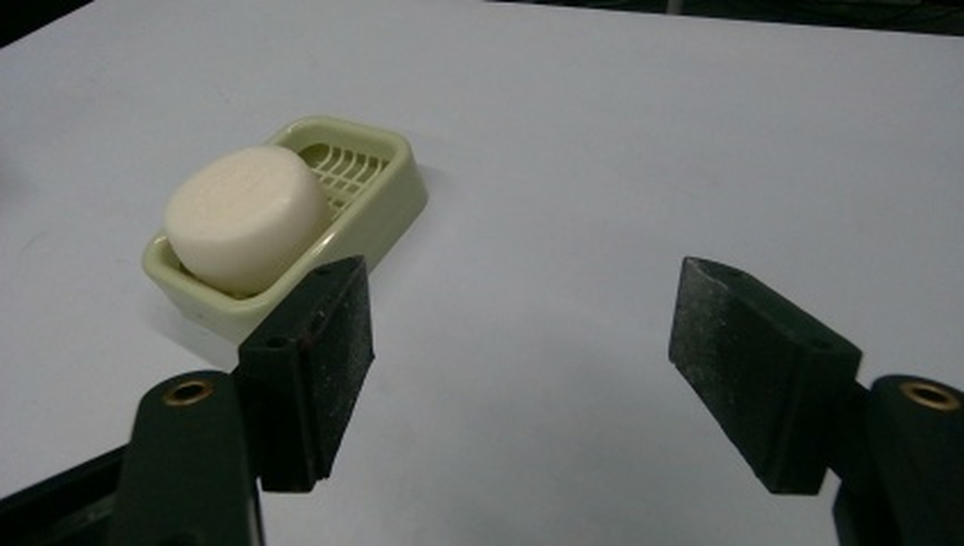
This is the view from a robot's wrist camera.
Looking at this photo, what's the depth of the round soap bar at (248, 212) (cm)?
about 19.8 centimeters
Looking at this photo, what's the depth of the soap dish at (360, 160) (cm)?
about 27.0 centimeters
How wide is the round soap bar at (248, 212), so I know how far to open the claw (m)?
about 0.065 meters
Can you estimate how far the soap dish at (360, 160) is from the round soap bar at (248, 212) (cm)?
about 8.5 centimeters
